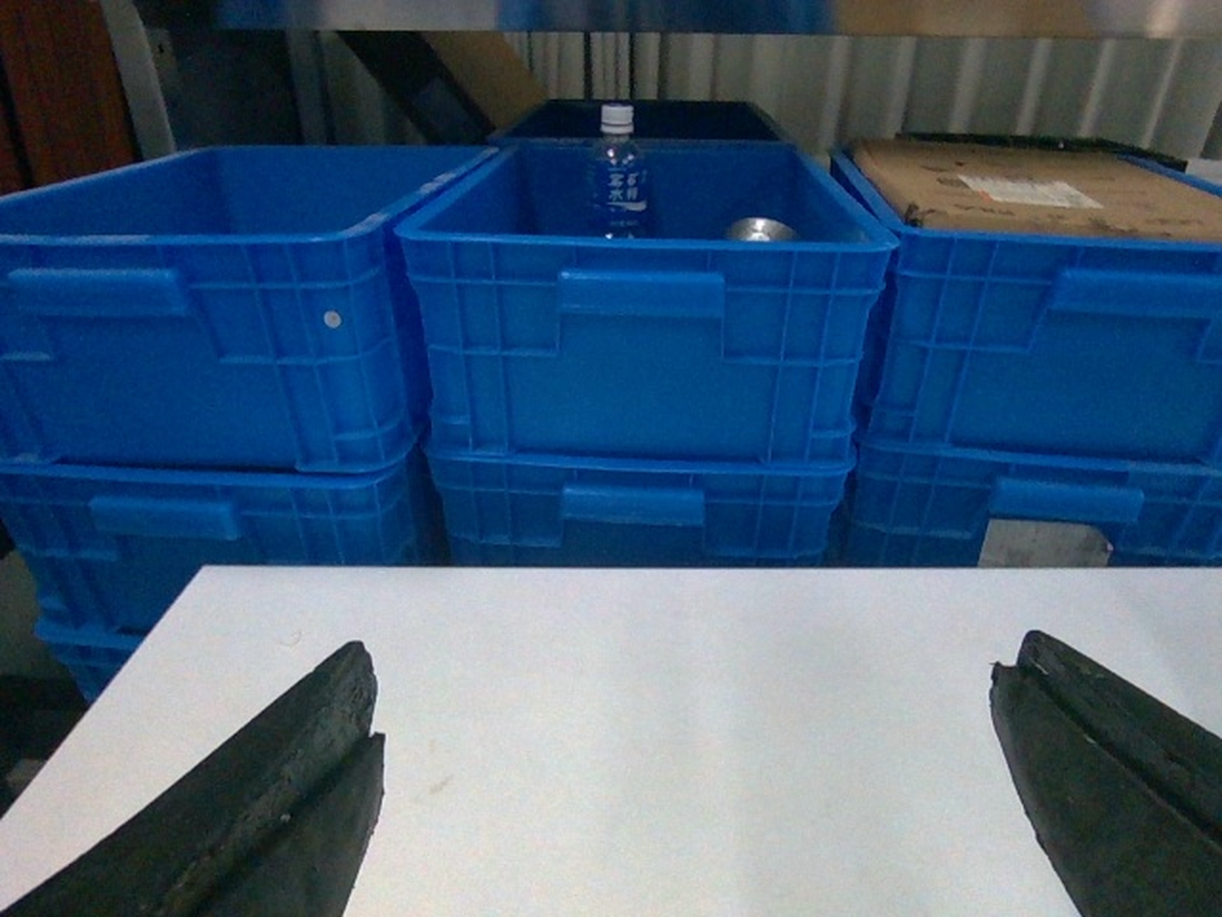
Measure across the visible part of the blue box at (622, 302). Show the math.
Physical size ≈ 28.8 cm
Endpoints: (421, 302), (873, 302)
Size in the image = 873 - 421 = 452 px
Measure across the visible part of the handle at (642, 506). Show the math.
Physical size ≈ 10.0 cm
Endpoints: (561, 502), (703, 509)
Size in the image = √((703 - 561)² + (509 - 502)²) = 142 px
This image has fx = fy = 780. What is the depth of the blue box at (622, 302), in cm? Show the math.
Depth = focal length · physical size / size in the image = 780 · 28.8 / 452 = 49.7 cm
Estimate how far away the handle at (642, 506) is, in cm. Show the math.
Depth = focal length · physical size / size in the image = 780 · 10.0 / 142 = 54.9 cm
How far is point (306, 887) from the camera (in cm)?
8.2
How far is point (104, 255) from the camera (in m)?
0.449
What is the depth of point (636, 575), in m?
0.518
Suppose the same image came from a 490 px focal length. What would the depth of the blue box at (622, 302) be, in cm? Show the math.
Depth = focal length · physical size / size in the image = 490 · 28.8 / 452 = 31.2 cm
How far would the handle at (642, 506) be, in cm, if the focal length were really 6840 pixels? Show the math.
Depth = focal length · physical size / size in the image = 6840 · 10.0 / 142 = 481.7 cm
